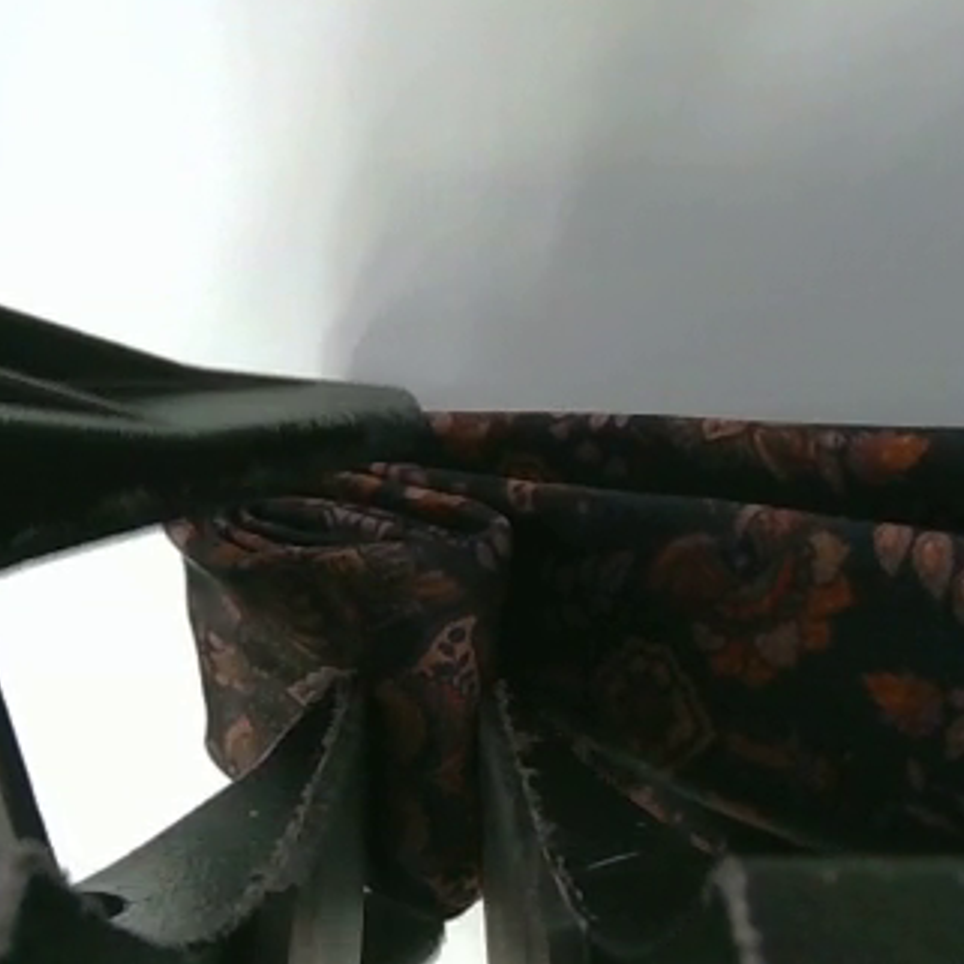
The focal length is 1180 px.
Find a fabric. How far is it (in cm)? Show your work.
Position in the image: (833, 638)
Endpoints: (774, 424), (774, 830)
Size in pixels = 830 − 424 = 406 px
Real size ≈ 4.1 cm
Distance = focal length × real size ÷ size in pixels = 1180 × 4.1 ÷ 406 = 11.9 cm
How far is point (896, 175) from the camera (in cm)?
10.6
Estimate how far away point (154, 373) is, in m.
0.135
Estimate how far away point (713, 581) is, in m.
0.121
